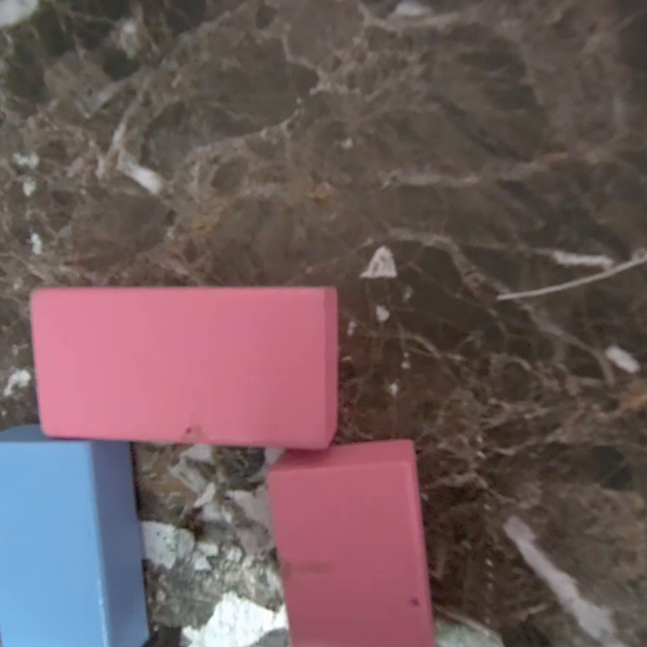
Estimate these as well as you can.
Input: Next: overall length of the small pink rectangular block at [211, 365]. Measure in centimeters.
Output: About 6.1 centimetres
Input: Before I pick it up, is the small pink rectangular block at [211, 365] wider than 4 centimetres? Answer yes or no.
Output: No
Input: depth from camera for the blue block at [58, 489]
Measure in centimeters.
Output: About 10.4 centimetres
